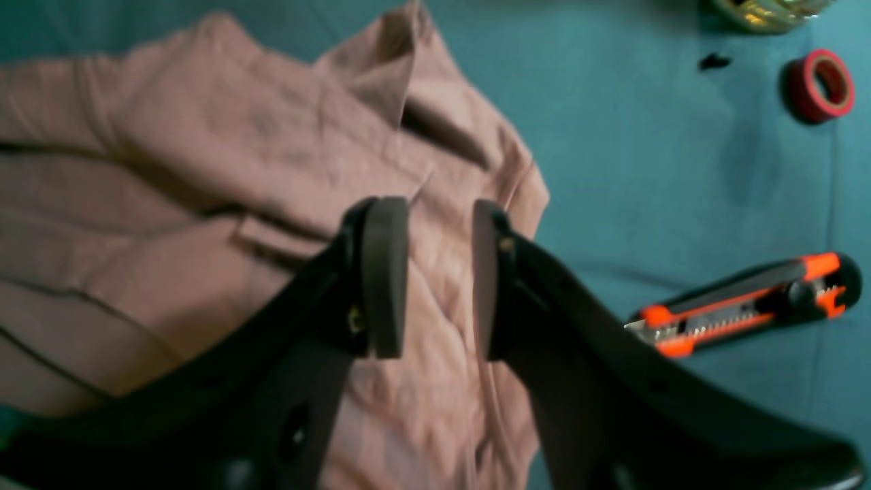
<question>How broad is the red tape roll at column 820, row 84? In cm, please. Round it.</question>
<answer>about 4 centimetres</answer>
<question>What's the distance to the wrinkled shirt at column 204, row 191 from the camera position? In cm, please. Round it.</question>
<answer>about 20 centimetres</answer>
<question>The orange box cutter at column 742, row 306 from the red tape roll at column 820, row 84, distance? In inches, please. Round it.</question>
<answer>about 7 inches</answer>
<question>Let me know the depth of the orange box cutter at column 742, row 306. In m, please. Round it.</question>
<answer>about 0.23 metres</answer>
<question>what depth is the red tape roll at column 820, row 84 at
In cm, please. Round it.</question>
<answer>about 25 centimetres</answer>
